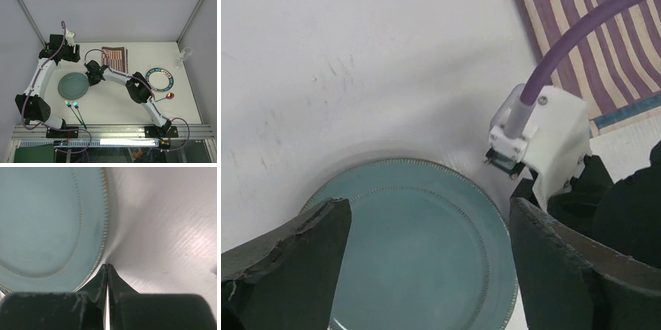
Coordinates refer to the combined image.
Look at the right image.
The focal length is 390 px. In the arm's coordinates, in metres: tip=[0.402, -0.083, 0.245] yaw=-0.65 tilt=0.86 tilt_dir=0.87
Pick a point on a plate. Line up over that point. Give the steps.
Plate: pixel (421, 267)
Spot straight below the gripper: (416, 182)
Offset right in the image: about 0.006 m
Offset up in the image: about -0.085 m
Image right, in the arm's axes = (cos(yaw), sin(yaw)) = (cos(-0.65), sin(-0.65)) = (0.796, -0.605)
Image up, in the arm's axes = (-sin(yaw), cos(yaw)) = (0.605, 0.796)
Move = offset right * image right + offset up * image up = 0.006 * (0.796, -0.605) + (-0.085) * (0.605, 0.796) = (-0.047, -0.071) m
Goal = tip + move = (0.402, -0.083) + (-0.047, -0.071) = (0.355, -0.154) m
Distance to move = sqrt((-0.047)^2 + (-0.071)^2) = 0.085 m
Lined up already (within 0.02 m)? 0.085 >= 0.02, so no
